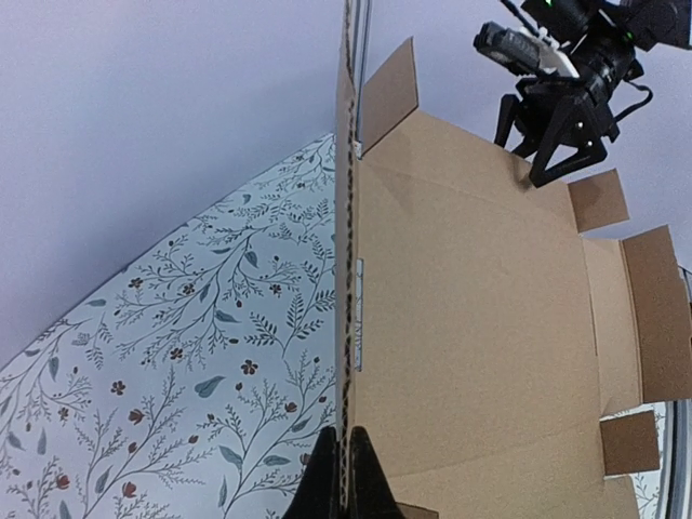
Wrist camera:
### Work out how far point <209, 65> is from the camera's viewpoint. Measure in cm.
41.5 centimeters.

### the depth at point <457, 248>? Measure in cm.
23.4 centimeters.

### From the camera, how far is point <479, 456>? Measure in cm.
20.0 centimeters.

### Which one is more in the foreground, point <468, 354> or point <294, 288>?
Point <468, 354>.

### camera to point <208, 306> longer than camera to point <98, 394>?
Yes.

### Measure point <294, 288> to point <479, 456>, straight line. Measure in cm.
28.7 centimeters.

